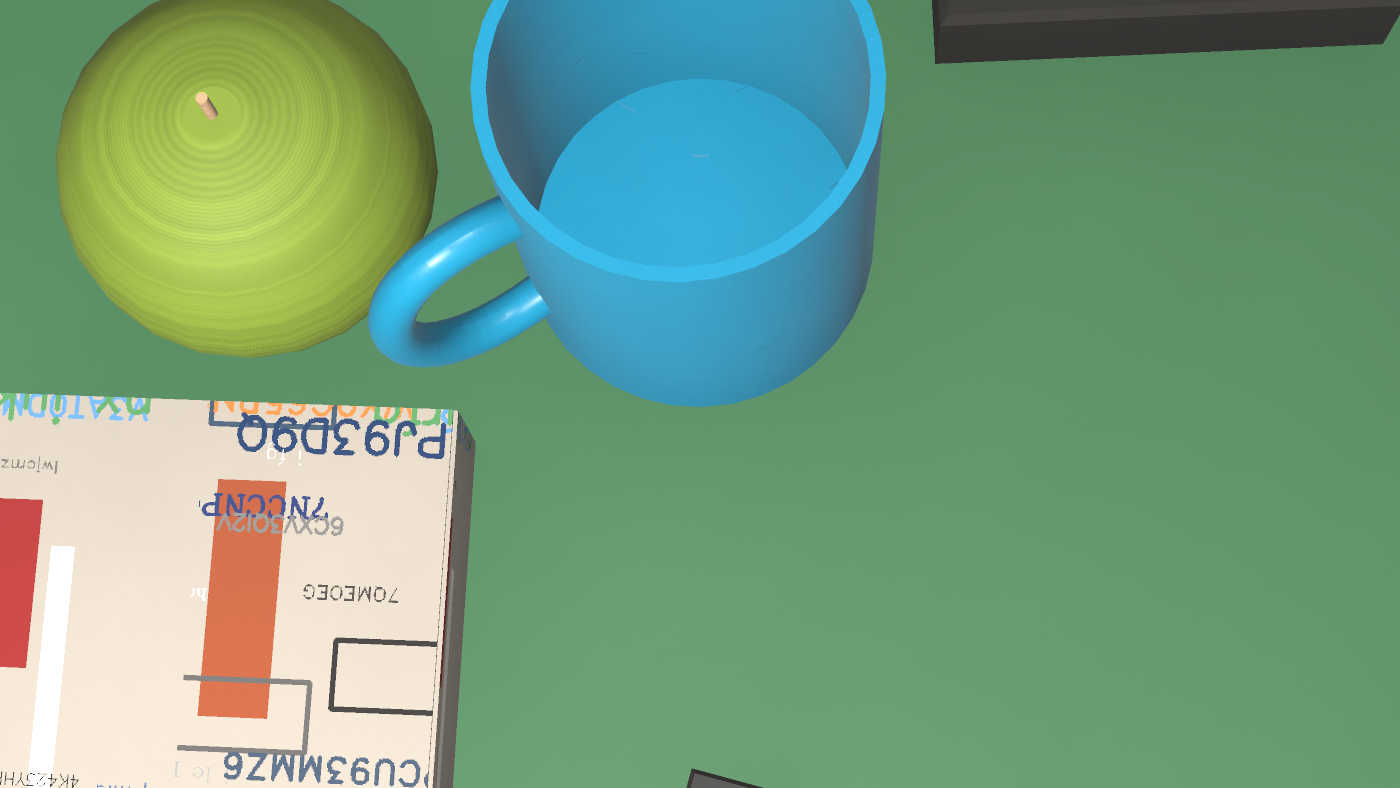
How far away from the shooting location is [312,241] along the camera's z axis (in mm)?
583

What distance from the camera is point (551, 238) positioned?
53.6cm

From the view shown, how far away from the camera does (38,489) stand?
605 millimetres

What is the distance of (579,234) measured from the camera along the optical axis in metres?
0.644

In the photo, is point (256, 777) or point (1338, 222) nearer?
point (256, 777)

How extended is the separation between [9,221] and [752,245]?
0.176 meters

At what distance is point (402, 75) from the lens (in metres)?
0.606

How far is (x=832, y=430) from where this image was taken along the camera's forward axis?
0.635 meters

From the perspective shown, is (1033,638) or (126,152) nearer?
(126,152)

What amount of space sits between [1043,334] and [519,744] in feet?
0.501

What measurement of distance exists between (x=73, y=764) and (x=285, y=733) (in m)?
0.046

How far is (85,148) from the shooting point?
0.587 meters

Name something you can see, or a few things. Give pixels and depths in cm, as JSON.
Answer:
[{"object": "mug", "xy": [663, 185], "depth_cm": 64.6}]

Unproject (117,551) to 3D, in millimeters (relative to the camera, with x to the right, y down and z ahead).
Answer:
(-127, 34, 601)

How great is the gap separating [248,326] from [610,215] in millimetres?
96

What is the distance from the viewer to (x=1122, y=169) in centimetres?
64.7

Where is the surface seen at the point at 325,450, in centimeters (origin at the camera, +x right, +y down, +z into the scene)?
(-8.2, 1.2, 60.4)
